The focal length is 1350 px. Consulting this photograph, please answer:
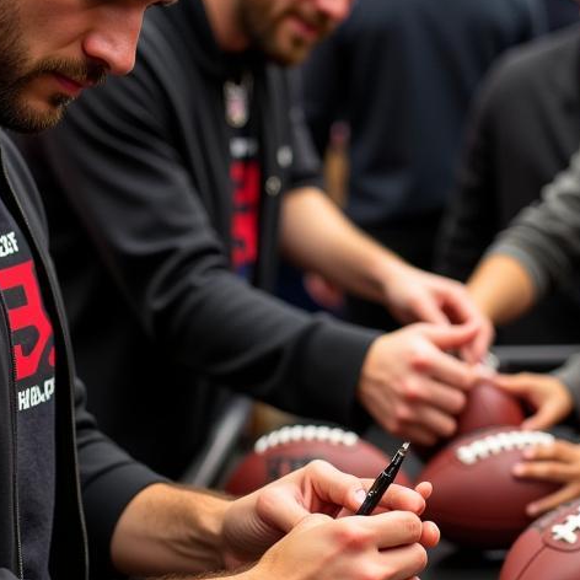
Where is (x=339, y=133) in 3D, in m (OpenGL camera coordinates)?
(0.23, 0.72, -6.22)

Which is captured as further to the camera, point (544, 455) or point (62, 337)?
point (544, 455)

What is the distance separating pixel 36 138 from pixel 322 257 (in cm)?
84

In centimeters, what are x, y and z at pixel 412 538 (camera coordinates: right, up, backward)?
(12, -25, -135)

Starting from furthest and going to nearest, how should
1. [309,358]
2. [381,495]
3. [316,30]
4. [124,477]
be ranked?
[316,30], [309,358], [124,477], [381,495]

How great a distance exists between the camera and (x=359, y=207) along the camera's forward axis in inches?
179

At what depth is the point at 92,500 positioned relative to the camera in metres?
1.78

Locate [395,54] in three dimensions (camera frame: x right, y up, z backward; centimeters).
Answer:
(34, 75, -432)

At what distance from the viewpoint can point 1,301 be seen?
4.79 ft

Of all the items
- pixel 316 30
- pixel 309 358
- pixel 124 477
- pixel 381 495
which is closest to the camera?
pixel 381 495

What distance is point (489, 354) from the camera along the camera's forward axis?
260cm

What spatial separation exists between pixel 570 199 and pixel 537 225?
0.32ft

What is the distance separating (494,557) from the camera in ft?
6.66

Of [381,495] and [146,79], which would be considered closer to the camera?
[381,495]

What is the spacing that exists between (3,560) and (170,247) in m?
0.92

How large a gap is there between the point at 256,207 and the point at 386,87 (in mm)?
1635

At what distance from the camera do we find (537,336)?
3801 millimetres

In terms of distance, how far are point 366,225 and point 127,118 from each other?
2.28 meters

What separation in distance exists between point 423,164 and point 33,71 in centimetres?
306

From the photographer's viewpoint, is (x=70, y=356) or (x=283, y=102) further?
(x=283, y=102)

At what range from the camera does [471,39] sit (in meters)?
4.40

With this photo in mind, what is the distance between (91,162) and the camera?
7.55 feet

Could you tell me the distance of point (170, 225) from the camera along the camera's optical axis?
2.30 metres
